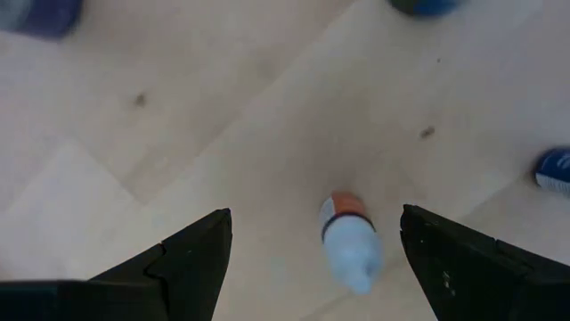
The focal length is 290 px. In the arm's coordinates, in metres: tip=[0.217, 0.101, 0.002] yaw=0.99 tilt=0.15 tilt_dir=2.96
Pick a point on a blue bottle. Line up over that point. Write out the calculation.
Blue bottle: pixel (553, 166)
Going straight down, the gripper lands at: (313, 201)
Gap right in the picture ≈ 0.086 m
Gap up in the picture ≈ 0.019 m
Picture right, in the arm's axes = (cos(yaw), sin(yaw)) = (cos(0.99), sin(0.99)) = (0.549, 0.836)
Picture up, in the arm's axes = (-sin(yaw), cos(yaw)) = (-0.836, 0.549)
Move = gap right * picture right + gap up * picture up = 0.086 * (0.549, 0.836) + 0.019 * (-0.836, 0.549) = (0.031, 0.082) m
Target = tip + move = (0.217, 0.101) + (0.031, 0.082) = (0.248, 0.183) m
Length of the move = sqrt(0.031^2 + 0.082^2) = 0.088 m
Lined up to begin with (within 0.02 m)? 0.088 >= 0.02, so no
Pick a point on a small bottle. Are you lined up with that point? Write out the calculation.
Small bottle: pixel (351, 240)
Going straight down, the gripper lands at: (313, 201)
Gap right in the picture ≈ 0.010 m
Gap up in the picture ≈ 0.001 m
Picture right, in the arm's axes = (cos(yaw), sin(yaw)) = (cos(0.99), sin(0.99)) = (0.549, 0.836)
Picture up, in the arm's axes = (-sin(yaw), cos(yaw)) = (-0.836, 0.549)
Move = gap right * picture right + gap up * picture up = 0.010 * (0.549, 0.836) + 0.001 * (-0.836, 0.549) = (0.005, 0.009) m
Target = tip + move = (0.217, 0.101) + (0.005, 0.009) = (0.222, 0.110) m
Length of the move = sqrt(0.005^2 + 0.009^2) = 0.010 m
Lined up (within 0.02 m)? 0.010 < 0.02, so yes
